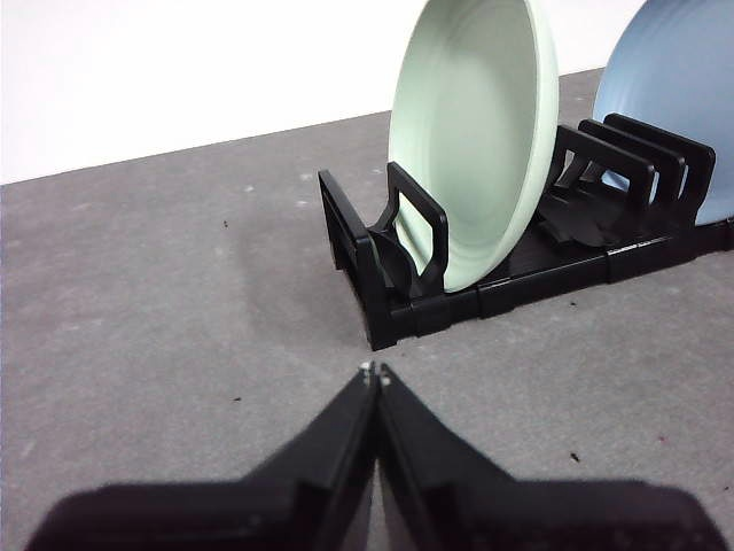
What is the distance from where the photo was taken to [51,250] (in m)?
0.500

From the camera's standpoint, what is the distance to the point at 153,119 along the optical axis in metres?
0.715

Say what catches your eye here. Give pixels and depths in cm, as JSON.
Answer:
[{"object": "green plate", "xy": [473, 138], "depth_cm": 35.1}]

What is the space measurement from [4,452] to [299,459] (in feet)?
0.944

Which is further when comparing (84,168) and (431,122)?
(84,168)

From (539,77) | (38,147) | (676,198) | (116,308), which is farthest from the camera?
(38,147)

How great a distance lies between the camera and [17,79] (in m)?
0.647

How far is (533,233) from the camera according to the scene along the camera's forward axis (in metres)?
0.410

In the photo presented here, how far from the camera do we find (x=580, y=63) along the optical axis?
0.851 meters

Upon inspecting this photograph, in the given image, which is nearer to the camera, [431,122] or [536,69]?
[536,69]

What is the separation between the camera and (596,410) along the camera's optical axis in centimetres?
26.7

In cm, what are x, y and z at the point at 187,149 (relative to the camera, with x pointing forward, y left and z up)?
(73.1, 26.3, 17.7)

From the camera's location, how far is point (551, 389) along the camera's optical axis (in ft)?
0.926

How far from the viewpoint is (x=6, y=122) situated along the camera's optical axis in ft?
2.183

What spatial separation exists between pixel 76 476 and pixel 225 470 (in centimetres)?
7.9

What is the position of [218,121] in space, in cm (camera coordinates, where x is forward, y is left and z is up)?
(74.0, 22.3, 22.0)

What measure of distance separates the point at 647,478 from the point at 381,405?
18.4 cm
